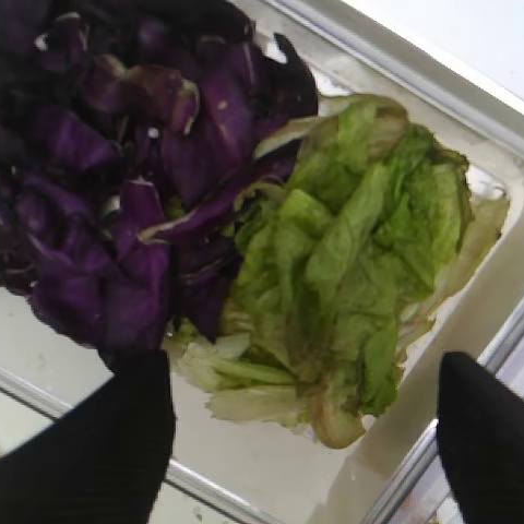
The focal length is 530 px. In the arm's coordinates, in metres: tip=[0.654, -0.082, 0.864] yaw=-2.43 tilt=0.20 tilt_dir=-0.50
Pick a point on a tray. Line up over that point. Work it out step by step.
Tray: pixel (258, 472)
Where the gripper would land: (313, 336)
Offset right in the image ≈ -0.024 m
Offset up in the image ≈ -0.076 m
Image right, in the arm's axes = (cos(yaw), sin(yaw)) = (cos(-2.43), sin(-2.43)) = (-0.757, -0.653)
Image up, in the arm's axes = (-sin(yaw), cos(yaw)) = (0.653, -0.757)
Move = offset right × image right + offset up × image up = -0.024 × (-0.757, -0.653) + (-0.076) × (0.653, -0.757) = (-0.031, 0.073) m
Target = tip + move = (0.654, -0.082) + (-0.031, 0.073) = (0.623, -0.009) m
Length of the move = √((-0.031)² + 0.073²) = 0.079 m
Lined up before moving (within 0.02 m)? 0.079 ≥ 0.02, so no
